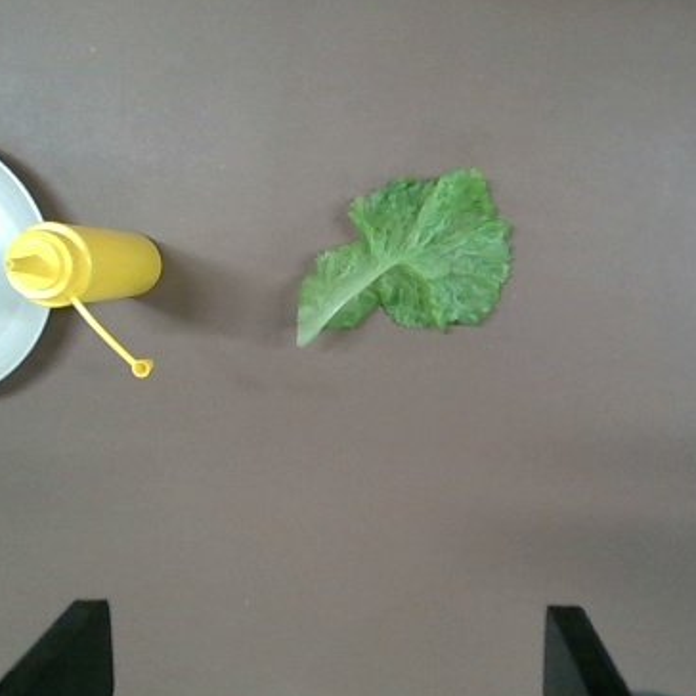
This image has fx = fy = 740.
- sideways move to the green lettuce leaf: 5 cm right
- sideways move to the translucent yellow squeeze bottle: 16 cm left
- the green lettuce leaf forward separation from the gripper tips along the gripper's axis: 38 cm
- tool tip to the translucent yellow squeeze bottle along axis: 25 cm
